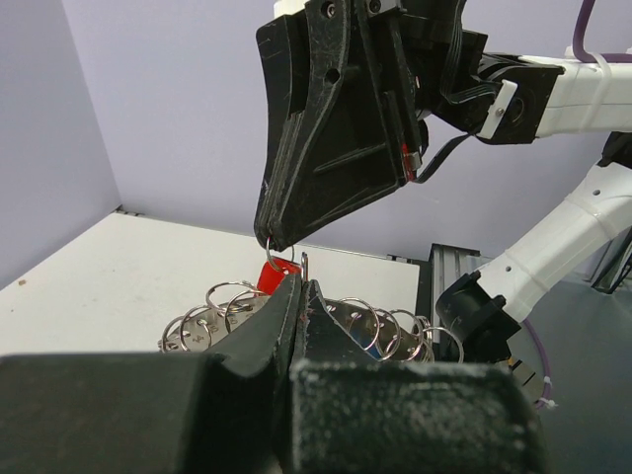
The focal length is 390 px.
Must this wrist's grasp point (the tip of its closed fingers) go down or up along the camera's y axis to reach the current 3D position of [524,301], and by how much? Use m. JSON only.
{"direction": "down", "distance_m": 0.050}

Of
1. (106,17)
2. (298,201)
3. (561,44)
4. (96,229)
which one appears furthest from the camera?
(96,229)

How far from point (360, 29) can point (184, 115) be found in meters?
0.672

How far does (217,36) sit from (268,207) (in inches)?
24.39

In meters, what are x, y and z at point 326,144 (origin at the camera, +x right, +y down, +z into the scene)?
(0.006, -0.045, 0.180)

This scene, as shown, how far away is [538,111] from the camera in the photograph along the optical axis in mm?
276

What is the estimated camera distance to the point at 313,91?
0.176 metres

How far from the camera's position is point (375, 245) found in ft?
2.682

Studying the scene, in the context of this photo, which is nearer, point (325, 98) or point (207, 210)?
point (325, 98)

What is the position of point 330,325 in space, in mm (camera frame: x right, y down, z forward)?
(4, 21, 97)

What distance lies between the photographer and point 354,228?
808mm

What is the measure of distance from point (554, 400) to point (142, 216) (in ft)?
2.881

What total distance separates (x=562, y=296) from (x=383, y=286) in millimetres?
309

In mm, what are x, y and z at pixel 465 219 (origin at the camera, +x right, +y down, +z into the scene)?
(288, -41, 737)

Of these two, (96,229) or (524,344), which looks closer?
(524,344)

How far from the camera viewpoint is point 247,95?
2.338 feet

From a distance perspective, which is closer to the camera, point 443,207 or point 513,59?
point 513,59

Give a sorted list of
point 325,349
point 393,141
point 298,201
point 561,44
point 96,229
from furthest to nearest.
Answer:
point 96,229 → point 561,44 → point 393,141 → point 298,201 → point 325,349

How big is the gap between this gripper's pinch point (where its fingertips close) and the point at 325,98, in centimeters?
8.5

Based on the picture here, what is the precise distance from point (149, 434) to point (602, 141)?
0.765 metres

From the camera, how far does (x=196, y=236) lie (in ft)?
2.660

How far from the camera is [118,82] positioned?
76.5 centimetres

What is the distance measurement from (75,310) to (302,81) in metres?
0.610

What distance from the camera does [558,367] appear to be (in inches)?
21.38

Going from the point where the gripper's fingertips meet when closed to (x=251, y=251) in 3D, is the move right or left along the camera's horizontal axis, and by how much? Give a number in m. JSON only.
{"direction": "left", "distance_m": 0.119}

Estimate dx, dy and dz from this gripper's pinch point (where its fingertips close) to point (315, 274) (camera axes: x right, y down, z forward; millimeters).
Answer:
(8, 43, 565)

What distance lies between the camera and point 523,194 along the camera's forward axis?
0.682 meters
